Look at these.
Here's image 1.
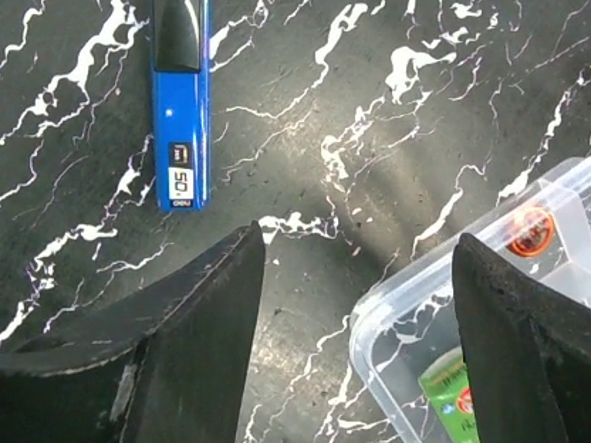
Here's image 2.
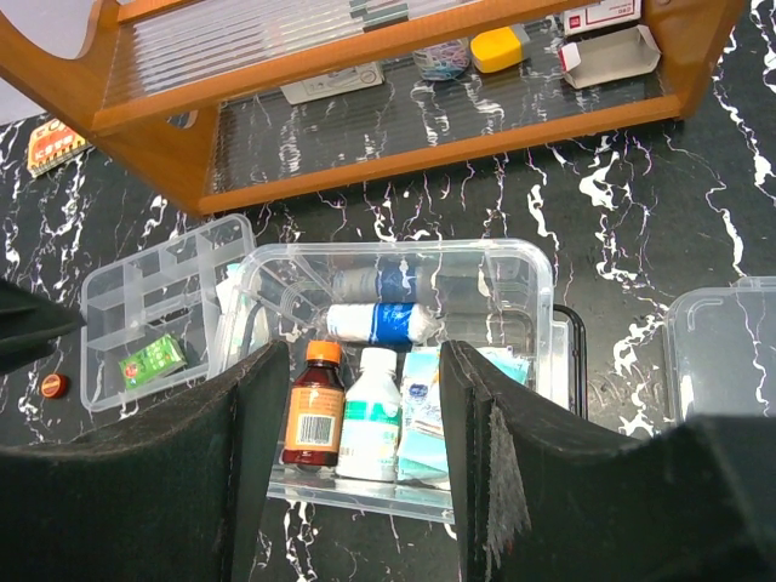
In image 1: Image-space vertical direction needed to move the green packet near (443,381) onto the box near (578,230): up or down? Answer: up
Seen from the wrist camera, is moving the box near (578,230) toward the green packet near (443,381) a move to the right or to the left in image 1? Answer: left
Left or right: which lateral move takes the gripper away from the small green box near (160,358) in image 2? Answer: right
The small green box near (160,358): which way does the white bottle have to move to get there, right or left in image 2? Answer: left
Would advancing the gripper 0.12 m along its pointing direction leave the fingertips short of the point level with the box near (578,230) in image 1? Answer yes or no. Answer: no
